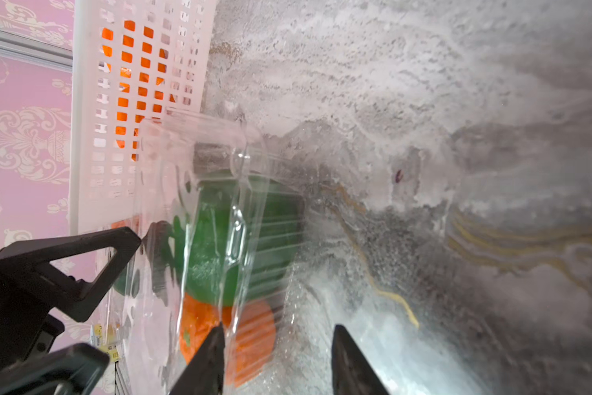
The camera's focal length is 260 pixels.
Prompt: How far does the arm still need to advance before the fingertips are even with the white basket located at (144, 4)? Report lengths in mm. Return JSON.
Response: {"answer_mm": 169}

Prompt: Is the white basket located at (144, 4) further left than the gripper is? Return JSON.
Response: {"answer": true}

